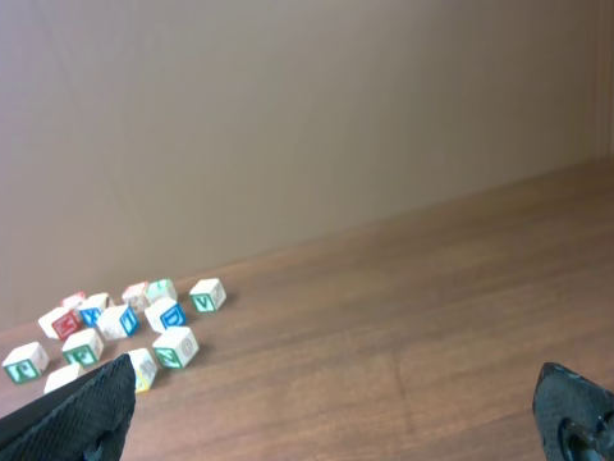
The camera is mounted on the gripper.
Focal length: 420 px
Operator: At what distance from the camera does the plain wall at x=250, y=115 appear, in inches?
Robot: Around 22.6 in
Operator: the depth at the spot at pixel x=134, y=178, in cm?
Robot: Around 59.6 cm
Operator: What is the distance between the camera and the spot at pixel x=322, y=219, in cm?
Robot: Around 63.8 cm
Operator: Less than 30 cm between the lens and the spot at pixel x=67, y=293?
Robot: No
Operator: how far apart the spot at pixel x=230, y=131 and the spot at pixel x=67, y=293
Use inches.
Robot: Around 14.1 in
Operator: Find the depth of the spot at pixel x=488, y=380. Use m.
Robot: Around 0.315 m
